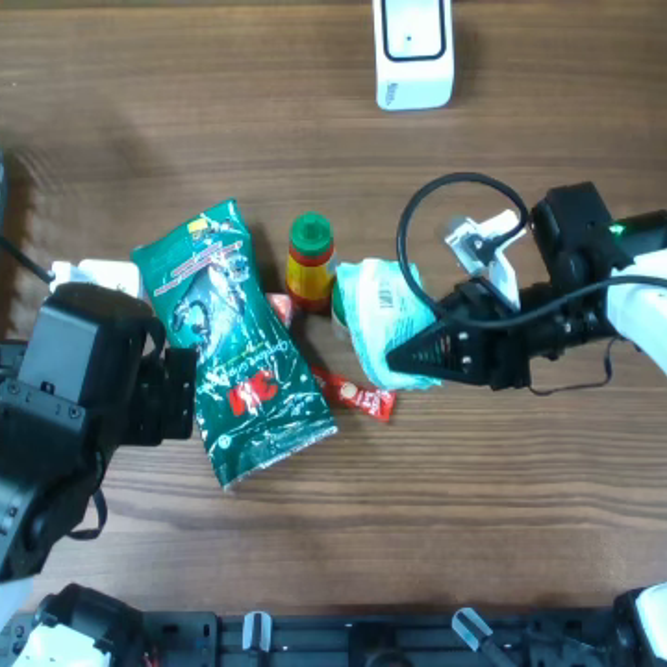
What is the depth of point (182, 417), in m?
0.625
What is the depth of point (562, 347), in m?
0.675
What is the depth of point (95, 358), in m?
0.467
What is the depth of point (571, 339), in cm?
67.0
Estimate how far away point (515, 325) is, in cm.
63.1
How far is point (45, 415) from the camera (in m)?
0.467
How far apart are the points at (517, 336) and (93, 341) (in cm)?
32.2
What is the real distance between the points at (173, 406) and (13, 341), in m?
0.121
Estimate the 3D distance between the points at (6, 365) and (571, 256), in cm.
41.3
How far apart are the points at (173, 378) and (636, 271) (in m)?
0.334
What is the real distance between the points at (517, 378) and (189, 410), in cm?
24.9
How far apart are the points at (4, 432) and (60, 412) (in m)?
0.038
